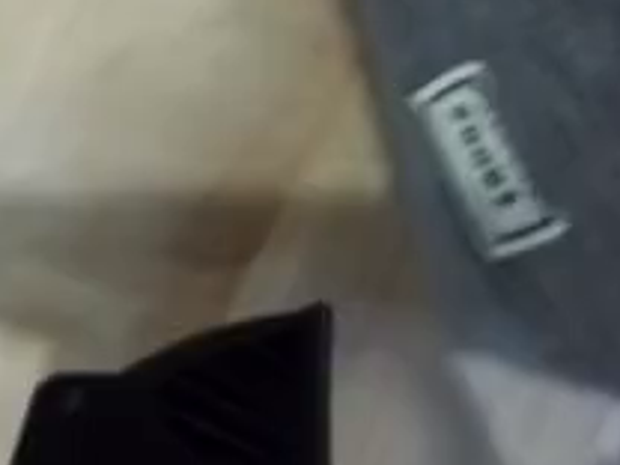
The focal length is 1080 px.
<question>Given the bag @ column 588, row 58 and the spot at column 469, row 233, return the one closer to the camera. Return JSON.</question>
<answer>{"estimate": "bag @ column 588, row 58"}</answer>
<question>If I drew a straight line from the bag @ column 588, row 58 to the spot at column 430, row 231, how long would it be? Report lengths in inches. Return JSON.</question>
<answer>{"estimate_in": 2.4}</answer>
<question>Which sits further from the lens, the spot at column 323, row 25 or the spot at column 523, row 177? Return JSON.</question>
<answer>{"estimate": "spot at column 323, row 25"}</answer>
